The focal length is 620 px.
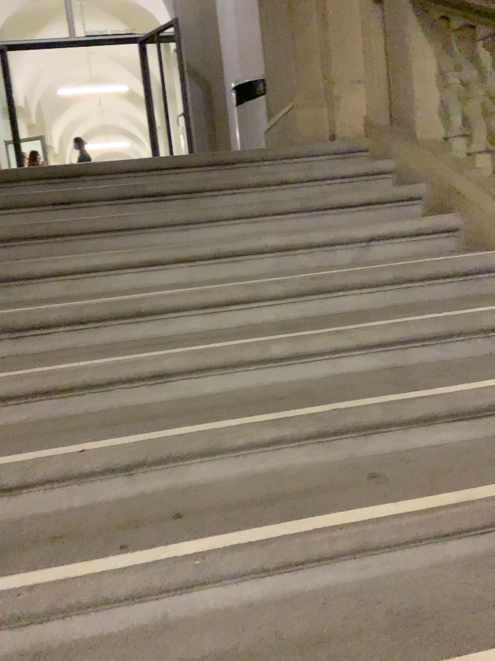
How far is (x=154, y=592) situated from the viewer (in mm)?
1318

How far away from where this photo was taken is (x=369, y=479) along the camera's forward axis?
1572 mm

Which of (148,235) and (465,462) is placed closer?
(465,462)

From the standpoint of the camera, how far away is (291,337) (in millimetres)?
2000

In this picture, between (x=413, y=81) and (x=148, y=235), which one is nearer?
(x=148, y=235)

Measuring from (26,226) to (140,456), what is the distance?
151cm

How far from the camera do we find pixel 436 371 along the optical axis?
1.91 metres

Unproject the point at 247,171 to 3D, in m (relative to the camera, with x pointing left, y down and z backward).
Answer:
(0.00, -0.83, -3.22)

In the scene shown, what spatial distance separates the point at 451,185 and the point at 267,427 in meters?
1.64

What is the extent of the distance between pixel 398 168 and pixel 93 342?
190 cm

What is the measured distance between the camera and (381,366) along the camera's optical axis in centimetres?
197

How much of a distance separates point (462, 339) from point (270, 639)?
120cm

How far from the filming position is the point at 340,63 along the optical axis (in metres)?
3.50

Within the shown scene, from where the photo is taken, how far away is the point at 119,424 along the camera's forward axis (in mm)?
1716

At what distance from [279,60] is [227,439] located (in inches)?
112

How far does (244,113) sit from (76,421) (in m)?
3.65

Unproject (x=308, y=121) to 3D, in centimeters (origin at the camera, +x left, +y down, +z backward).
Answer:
(-36, -123, -365)

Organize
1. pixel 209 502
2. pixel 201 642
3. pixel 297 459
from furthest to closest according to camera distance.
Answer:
pixel 297 459, pixel 209 502, pixel 201 642

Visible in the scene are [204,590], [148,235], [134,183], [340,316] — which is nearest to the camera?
[204,590]

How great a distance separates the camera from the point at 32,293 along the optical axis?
2.27 m

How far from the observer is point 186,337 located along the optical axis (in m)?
2.06

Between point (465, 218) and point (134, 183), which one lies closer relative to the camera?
point (465, 218)

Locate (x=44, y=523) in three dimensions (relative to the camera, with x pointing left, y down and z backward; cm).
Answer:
(48, 45, -146)
